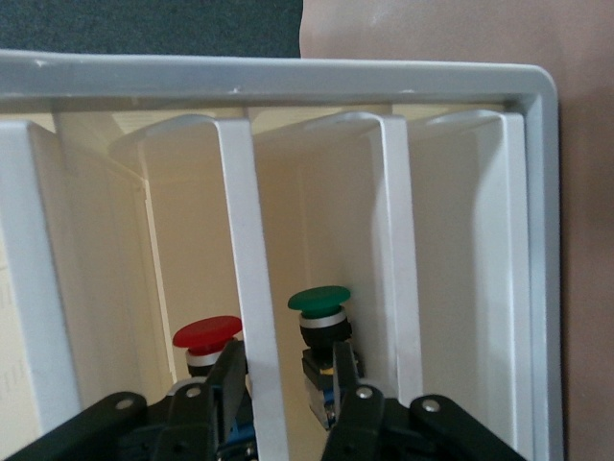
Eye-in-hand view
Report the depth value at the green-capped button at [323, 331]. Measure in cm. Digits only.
21.9
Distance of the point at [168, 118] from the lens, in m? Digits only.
0.140
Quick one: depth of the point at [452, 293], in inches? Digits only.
9.1
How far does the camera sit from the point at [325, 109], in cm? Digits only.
15.5
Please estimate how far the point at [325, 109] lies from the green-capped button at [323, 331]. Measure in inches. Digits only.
5.0
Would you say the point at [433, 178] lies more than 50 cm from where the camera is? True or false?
False
